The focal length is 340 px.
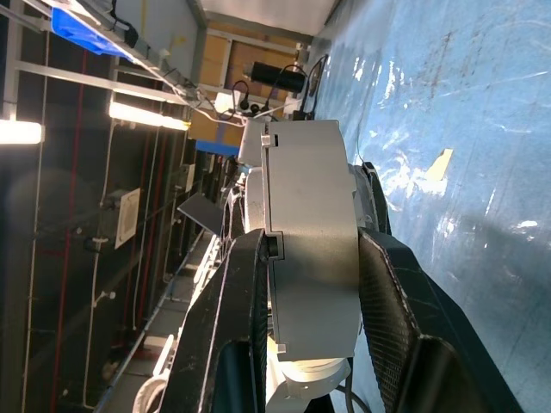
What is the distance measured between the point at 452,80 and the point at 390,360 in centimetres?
24.3

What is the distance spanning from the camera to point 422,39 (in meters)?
0.314

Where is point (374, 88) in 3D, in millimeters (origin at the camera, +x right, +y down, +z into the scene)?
(127, -149, 418)

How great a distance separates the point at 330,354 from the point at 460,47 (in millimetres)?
246

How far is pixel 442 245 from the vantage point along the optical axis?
0.217m

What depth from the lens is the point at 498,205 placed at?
0.178 m

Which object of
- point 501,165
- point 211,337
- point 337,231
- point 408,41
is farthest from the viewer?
point 408,41

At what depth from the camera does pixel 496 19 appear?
0.215m

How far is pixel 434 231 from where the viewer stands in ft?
0.751

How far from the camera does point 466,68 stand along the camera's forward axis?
23.5cm

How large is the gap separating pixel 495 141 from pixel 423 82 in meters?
0.126

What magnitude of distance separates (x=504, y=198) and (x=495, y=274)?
39 mm

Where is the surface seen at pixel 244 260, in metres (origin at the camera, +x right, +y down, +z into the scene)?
(-0.006, 0.012, 0.076)

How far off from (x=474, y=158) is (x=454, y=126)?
39 mm

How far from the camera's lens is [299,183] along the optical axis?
0.096 metres

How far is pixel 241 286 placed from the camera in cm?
7.0

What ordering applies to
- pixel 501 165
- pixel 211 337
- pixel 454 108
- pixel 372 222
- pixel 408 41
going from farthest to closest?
pixel 408 41 > pixel 454 108 > pixel 501 165 > pixel 372 222 > pixel 211 337

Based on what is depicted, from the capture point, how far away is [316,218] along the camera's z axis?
9.0 cm

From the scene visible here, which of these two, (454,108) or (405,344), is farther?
(454,108)

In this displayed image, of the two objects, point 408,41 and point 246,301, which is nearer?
point 246,301

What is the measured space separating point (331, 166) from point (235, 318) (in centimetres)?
5.3

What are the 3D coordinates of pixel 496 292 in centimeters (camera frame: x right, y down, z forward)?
(11.0, 4.1, 16.6)

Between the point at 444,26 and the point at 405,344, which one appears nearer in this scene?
the point at 405,344
